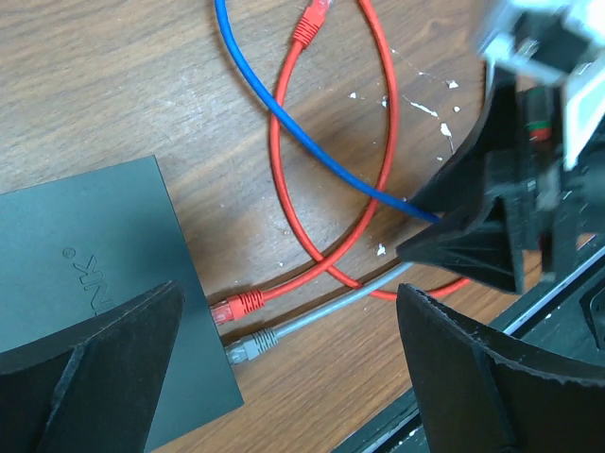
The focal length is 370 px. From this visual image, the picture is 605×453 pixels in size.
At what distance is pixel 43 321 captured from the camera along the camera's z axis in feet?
0.595

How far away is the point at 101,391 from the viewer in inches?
3.52

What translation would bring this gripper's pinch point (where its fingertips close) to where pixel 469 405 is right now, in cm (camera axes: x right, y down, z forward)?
(4.5, 1.6, -6.5)

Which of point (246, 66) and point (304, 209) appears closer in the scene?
point (246, 66)

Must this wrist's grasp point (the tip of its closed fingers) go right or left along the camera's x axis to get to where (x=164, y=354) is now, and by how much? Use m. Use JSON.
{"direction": "left", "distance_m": 0.043}

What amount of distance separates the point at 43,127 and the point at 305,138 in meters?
0.144

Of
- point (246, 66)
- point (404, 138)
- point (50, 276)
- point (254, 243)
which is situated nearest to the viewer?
point (50, 276)

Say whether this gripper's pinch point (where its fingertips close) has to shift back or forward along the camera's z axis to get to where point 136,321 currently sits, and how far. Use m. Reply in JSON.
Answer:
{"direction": "back", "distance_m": 0.041}

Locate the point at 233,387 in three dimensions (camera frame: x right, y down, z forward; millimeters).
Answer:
(-46, 97, 224)

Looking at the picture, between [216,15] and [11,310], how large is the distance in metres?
0.193

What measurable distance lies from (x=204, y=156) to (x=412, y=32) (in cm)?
17.7

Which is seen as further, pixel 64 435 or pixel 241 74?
pixel 241 74

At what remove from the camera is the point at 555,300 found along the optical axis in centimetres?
37.4

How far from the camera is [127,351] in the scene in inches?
4.00

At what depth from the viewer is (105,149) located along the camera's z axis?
0.670ft

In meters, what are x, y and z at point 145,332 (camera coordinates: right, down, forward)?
(-0.051, 0.032, 0.113)

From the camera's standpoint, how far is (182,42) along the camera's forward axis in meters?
0.212

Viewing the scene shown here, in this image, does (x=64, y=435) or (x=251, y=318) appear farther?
(x=251, y=318)

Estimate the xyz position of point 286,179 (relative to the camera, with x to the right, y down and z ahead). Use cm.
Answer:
(-1.5, -3.3, 24.6)

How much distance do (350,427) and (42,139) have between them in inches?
11.33

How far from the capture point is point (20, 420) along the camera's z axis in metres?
0.064

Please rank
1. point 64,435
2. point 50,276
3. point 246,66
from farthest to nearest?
point 246,66
point 50,276
point 64,435

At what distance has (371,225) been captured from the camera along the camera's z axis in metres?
0.276

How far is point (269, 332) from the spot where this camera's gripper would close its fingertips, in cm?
10.1

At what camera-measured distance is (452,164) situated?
232 millimetres

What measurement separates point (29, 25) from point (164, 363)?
0.606 feet

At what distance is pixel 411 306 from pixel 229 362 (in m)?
0.138
